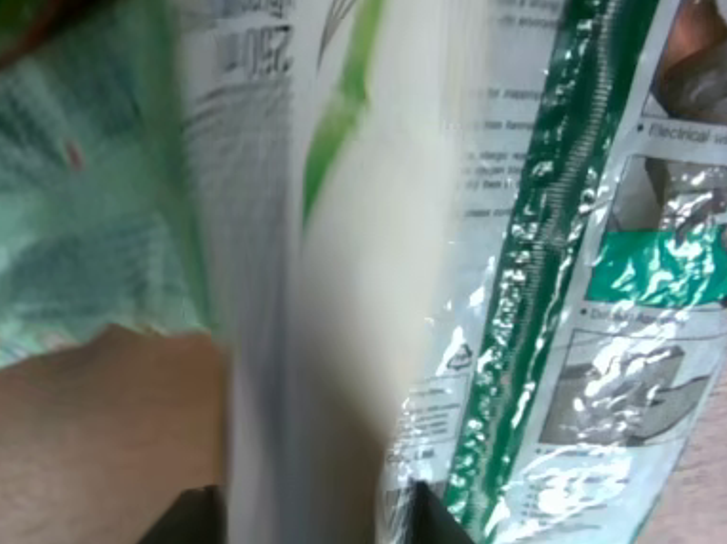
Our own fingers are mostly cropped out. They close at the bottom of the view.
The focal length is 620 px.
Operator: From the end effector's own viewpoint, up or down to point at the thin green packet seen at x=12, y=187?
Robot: up
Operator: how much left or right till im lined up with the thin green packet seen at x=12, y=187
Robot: 6.5 cm left
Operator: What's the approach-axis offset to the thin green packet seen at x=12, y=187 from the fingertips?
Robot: 6.5 cm
